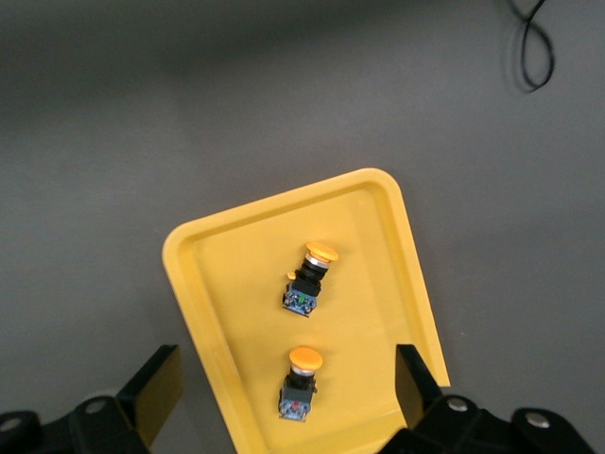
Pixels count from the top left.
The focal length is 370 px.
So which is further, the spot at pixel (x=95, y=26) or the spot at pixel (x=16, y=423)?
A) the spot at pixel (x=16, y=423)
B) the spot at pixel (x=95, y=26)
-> B
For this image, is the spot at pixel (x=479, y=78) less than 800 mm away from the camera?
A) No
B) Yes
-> B
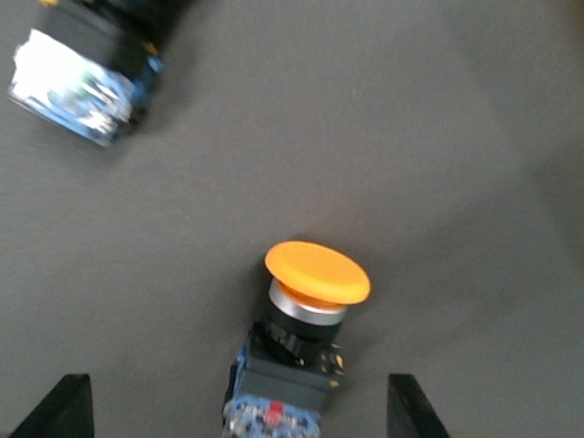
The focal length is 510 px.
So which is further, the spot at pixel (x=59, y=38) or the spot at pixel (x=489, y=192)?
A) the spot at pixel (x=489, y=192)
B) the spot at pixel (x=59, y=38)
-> A
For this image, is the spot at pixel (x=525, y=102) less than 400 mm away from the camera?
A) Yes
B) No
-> A
